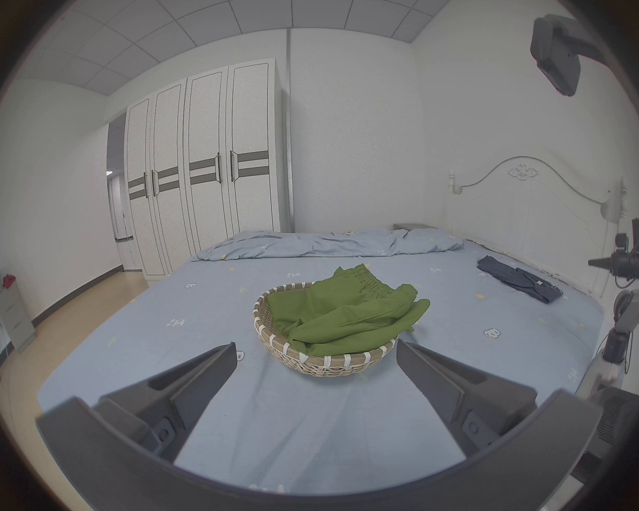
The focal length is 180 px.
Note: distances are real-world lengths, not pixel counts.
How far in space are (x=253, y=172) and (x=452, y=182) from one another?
1717 mm

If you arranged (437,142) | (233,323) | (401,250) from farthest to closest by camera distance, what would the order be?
(437,142)
(401,250)
(233,323)

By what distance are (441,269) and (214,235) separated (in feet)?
5.24

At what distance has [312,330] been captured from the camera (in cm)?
23.8

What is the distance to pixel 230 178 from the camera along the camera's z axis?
1224 millimetres

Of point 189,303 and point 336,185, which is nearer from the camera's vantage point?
point 189,303

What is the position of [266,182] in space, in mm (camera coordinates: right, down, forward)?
(-407, -563, 1262)

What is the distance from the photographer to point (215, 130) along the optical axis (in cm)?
108.8

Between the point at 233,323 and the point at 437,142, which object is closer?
the point at 233,323

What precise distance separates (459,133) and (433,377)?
1.95 m

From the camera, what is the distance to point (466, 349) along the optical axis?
10.97 inches

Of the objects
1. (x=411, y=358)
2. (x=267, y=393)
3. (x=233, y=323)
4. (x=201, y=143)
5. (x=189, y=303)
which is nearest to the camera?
(x=411, y=358)

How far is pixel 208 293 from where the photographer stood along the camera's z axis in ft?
1.77

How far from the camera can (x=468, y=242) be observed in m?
1.10

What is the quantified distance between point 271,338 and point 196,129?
5.579 feet

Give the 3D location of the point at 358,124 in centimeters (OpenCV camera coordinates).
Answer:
(41.8, -139.9, 159.2)

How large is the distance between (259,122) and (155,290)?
4.281 ft

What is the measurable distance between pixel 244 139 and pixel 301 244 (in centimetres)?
98.7

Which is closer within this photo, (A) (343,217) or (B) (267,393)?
(B) (267,393)

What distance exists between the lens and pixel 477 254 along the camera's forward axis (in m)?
0.86

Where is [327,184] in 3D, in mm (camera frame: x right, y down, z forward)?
(90, -751, 1781)

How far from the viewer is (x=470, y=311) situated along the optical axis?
39.5 centimetres

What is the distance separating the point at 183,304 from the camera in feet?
1.53
